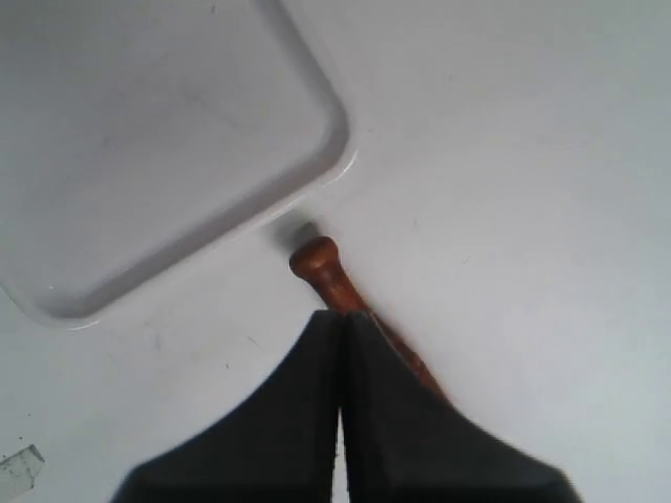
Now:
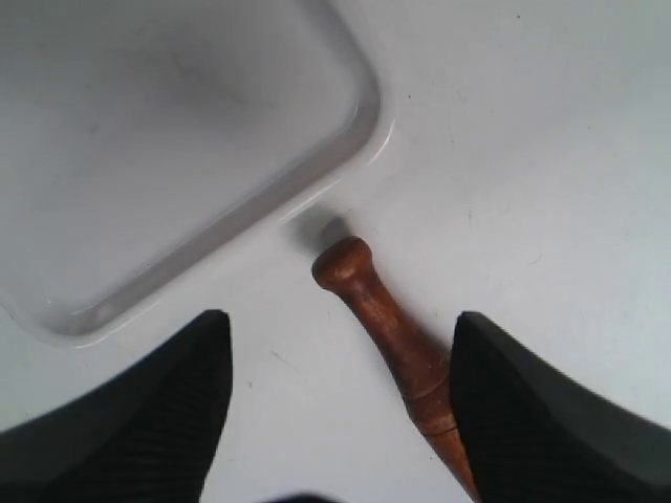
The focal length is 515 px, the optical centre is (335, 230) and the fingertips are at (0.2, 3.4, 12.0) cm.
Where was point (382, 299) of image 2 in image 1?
[346, 286]
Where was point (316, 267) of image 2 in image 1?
[292, 259]
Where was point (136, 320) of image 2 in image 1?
[129, 305]
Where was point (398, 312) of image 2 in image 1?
[358, 298]
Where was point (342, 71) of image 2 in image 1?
[317, 107]
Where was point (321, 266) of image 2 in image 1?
[296, 258]
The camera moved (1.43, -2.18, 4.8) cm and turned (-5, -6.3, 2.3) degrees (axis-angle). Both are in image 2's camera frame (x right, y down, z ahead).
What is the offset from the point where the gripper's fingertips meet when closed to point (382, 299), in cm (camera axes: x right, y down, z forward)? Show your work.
Same point in image 1: (346, 286)
Lens distortion: small
Corrected for the turn = (346, 286) rotated by (5, 6.3, -2.3) degrees = (404, 239)
Disparity in y = 239 - 299 = -60 px
Pixels from centre = 239 - 230 = 9 px
Depth = (focal length * move down - pixels from centre * move ahead) / disparity = (515 * (-2.18) - 9 * 4.8) / (-60) = (-1122.7 - 43.2) / (-60) = -1165.9 / (-60) = 19.4 cm
Right of the camera = (x - centre x) * depth / focal length = (382 - 335) * 19.4 / 515 = 1.8 cm
Down from the camera = (y - centre y) * depth / focal length = (299 - 230) * 19.4 / 515 = 2.6 cm
From the fingertips = (right, down, depth) - fingertips = (1.8, 2.6, 19.4) - (0.2, 3.4, 12.0) = (1.6, -0.8, 7.4) cm
Between the fingers? no
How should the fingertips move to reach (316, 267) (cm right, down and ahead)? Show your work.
Same point in image 1: (292, 259)
Lens distortion: small
Corrected for the turn = (292, 259) rotated by (5, 6.3, -2.3) degrees = (349, 215)
Disparity in y = 215 - 267 = -52 px
Pixels from centre = 215 - 230 = -15 px
Depth = (focal length * move down - pixels from centre * move ahead) / disparity = (515 * (-2.18) - (-15) * 4.8) / (-52) = (-1122.7 - (-72)) / (-52) = -1050.7 / (-52) = 20.2 cm
Right of the camera = (x - centre x) * depth / focal length = (316 - 335) * 20.2 / 515 = -0.7 cm
Down from the camera = (y - centre y) * depth / focal length = (267 - 230) * 20.2 / 515 = 1.5 cm
From the fingertips = (right, down, depth) - fingertips = (-0.7, 1.5, 20.2) - (0.2, 3.4, 12.0) = (-0.9, -1.9, 8.2) cm
Between the fingers? no
